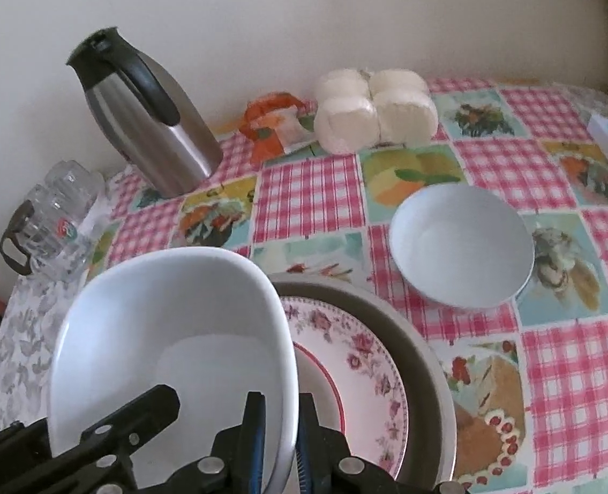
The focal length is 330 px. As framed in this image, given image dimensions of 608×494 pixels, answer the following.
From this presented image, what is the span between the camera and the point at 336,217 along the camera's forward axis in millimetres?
343

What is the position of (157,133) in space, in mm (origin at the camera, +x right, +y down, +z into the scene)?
(-188, -161, 392)

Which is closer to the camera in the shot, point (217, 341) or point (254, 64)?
point (217, 341)

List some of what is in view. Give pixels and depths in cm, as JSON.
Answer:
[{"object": "empty round bowl", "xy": [462, 246], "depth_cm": 25.1}, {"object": "metal pan", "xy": [427, 366], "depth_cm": 17.9}, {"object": "flowered plate", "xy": [354, 366], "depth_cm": 21.3}]

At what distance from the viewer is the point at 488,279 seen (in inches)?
8.91

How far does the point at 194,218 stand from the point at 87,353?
30.9 centimetres

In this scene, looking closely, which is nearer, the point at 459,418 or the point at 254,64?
the point at 459,418

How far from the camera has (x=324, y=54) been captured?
0.483m

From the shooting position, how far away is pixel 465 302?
0.722ft

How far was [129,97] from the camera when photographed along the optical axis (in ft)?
1.147

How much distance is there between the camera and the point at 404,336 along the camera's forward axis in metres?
0.196

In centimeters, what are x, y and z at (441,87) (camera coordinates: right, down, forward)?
(21.9, -26.3, 44.9)

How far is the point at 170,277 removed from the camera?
5.29 inches

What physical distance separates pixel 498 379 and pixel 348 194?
235mm

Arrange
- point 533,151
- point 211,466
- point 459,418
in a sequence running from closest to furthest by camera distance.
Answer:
point 211,466 < point 459,418 < point 533,151

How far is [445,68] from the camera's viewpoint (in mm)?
475

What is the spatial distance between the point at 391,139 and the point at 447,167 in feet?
0.246

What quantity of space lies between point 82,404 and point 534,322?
1.029 ft
